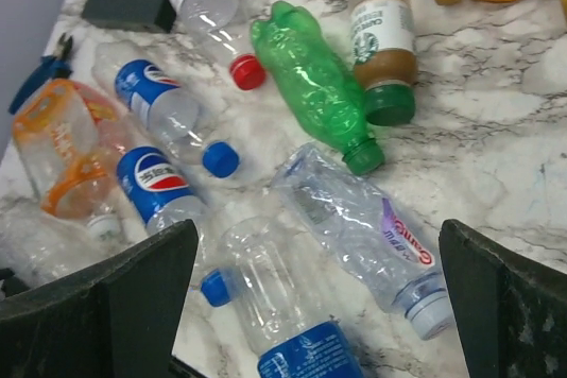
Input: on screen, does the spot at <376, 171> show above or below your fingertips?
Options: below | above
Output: above
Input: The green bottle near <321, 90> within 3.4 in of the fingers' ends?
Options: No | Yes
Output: No
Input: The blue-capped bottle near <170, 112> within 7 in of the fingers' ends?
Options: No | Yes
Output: No
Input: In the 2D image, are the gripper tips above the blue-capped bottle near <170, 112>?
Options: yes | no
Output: no
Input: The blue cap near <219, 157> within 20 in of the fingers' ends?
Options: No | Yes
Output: Yes
